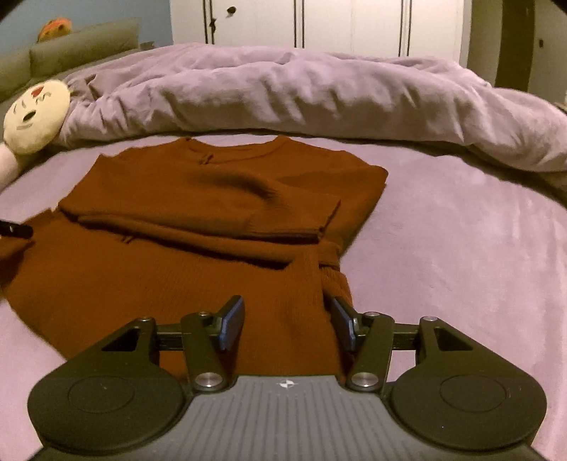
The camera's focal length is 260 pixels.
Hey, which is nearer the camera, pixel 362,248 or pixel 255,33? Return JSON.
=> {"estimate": "pixel 362,248"}
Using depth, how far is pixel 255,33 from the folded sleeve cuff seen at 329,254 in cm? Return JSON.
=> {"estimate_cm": 228.6}
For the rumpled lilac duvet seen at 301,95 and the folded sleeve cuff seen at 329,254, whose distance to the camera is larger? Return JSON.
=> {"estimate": "rumpled lilac duvet"}
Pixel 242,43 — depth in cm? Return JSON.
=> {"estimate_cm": 177.4}
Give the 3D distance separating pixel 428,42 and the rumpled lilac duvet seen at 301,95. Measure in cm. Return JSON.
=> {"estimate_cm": 187.1}
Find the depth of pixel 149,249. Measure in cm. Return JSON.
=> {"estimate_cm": 22.9}
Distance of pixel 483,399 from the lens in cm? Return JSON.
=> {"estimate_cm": 3.9}
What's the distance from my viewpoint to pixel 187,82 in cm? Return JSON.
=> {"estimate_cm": 45.2}
